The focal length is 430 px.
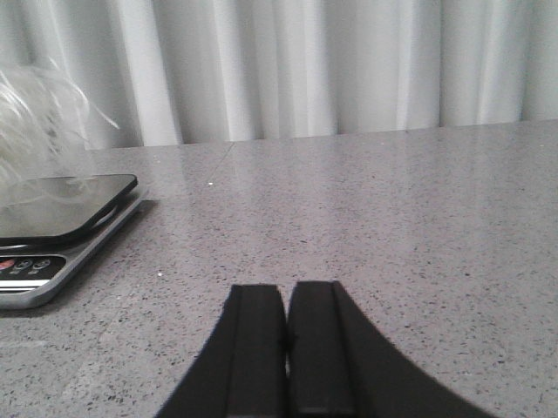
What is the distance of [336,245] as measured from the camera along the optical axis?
35.8 cm

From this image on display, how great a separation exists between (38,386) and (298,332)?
217 millimetres

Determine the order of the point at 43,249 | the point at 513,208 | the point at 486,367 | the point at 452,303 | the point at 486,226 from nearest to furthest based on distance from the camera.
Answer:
the point at 486,367
the point at 452,303
the point at 43,249
the point at 486,226
the point at 513,208

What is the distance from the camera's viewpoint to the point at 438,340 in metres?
0.248

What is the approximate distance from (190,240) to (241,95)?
37.4 cm

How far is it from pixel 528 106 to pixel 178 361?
675 mm

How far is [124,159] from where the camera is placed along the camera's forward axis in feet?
2.131

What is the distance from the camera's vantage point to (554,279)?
293mm

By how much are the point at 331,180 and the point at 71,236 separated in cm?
28.0

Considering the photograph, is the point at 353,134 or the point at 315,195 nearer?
the point at 315,195

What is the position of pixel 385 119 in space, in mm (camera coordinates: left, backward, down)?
(-179, -705, -130)

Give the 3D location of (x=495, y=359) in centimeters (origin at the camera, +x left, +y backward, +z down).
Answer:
(-11.7, -23.2, 8.6)

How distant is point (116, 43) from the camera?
0.704 meters

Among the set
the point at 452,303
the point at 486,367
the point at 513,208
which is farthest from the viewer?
the point at 513,208

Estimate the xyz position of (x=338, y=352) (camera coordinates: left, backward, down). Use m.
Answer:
(-0.012, -0.083, 0.030)

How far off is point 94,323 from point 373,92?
0.553m

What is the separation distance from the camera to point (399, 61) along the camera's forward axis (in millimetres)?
665

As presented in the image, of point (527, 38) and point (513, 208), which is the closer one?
point (513, 208)

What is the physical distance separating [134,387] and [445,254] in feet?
0.777

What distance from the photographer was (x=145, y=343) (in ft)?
0.869

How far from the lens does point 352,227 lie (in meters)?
0.384

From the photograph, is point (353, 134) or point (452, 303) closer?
point (452, 303)

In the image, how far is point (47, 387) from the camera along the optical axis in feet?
0.783
